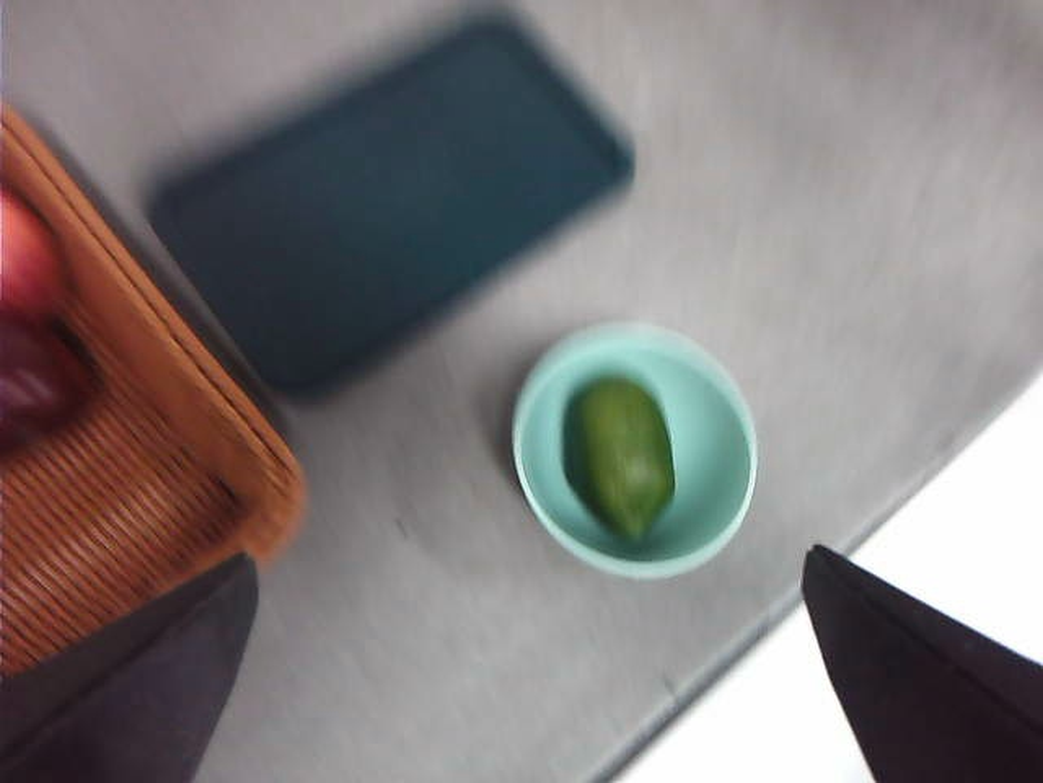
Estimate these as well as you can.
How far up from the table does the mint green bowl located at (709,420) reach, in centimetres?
around 5.2 centimetres
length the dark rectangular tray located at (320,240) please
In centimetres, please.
around 27.0 centimetres
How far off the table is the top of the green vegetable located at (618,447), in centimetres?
around 4.3 centimetres
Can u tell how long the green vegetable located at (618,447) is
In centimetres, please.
around 8.3 centimetres
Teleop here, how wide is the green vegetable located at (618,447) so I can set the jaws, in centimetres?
around 5.4 centimetres
